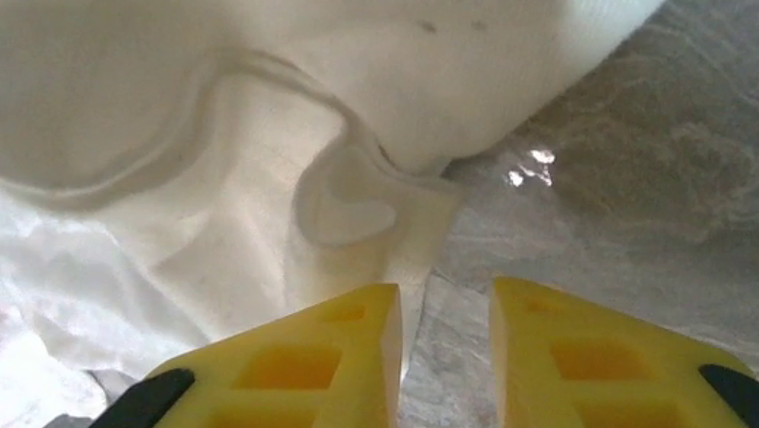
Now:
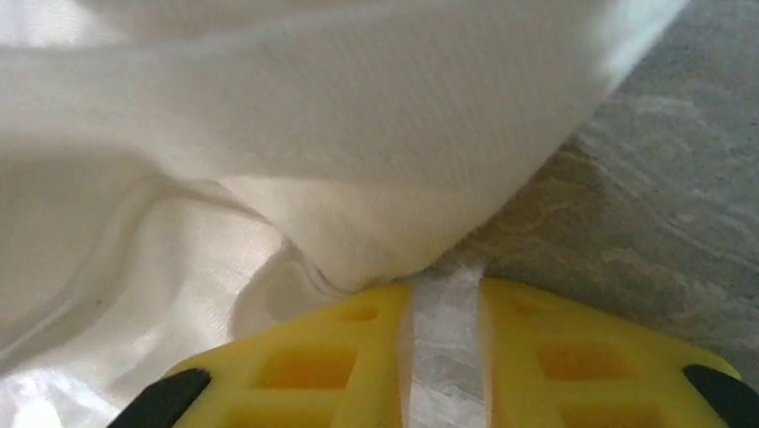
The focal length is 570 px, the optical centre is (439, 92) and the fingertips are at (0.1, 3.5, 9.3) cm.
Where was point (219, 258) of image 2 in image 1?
[273, 144]
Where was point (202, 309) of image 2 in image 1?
[246, 199]
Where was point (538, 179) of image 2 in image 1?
[620, 53]
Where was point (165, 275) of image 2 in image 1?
[222, 155]
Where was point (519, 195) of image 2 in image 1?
[594, 73]
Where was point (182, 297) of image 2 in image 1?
[228, 186]
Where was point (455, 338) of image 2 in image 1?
[500, 230]
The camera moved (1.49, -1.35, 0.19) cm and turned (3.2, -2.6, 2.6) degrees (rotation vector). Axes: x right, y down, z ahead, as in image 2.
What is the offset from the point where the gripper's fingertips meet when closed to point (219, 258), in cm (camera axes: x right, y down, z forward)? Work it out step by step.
Match in image 1: (273, 144)
Lens distortion: small
With the camera's turn undone = (273, 144) rotated by (-3.2, 2.6, -2.6) degrees = (303, 182)
Shift in x = 303 − 219 = 84 px
Pixels from centre = 303 − 439 = -136 px
Depth = (focal length × move right − pixels from centre × move ahead) / shift = (570 × 1.49 − (-136) × 0.19) / 84 = (849.3 − (-25.84)) / 84 = 875.14 / 84 = 10.4 cm
Right of the camera = (x − centre x) × depth / focal length = (219 − 439) × 10.4 / 570 = -4.0 cm
Down from the camera = (y − centre y) × depth / focal length = (258 − 92) × 10.4 / 570 = 3.0 cm
From the fingertips = (right, down, depth) − fingertips = (-4.0, 3.0, 10.4) − (0.1, 3.5, 9.3) = (-4.1, -0.5, 1.1) cm
Between the fingers? maybe
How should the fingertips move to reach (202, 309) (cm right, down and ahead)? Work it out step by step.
Match in image 1: (246, 199)
Lens distortion: small
With the camera's turn undone = (246, 199) rotated by (-3.2, 2.6, -2.6) degrees = (278, 239)
Shift in x = 278 − 202 = 76 px
Pixels from centre = 278 − 439 = -161 px
Depth = (focal length × move right − pixels from centre × move ahead) / shift = (570 × 1.49 − (-161) × 0.19) / 76 = (849.3 − (-30.59)) / 76 = 879.89 / 76 = 11.6 cm
Right of the camera = (x − centre x) × depth / focal length = (202 − 439) × 11.6 / 570 = -4.8 cm
Down from the camera = (y − centre y) × depth / focal length = (309 − 92) × 11.6 / 570 = 4.4 cm
From the fingertips = (right, down, depth) − fingertips = (-4.8, 4.4, 11.6) − (0.1, 3.5, 9.3) = (-4.9, 0.9, 2.3) cm
Between the fingers? no
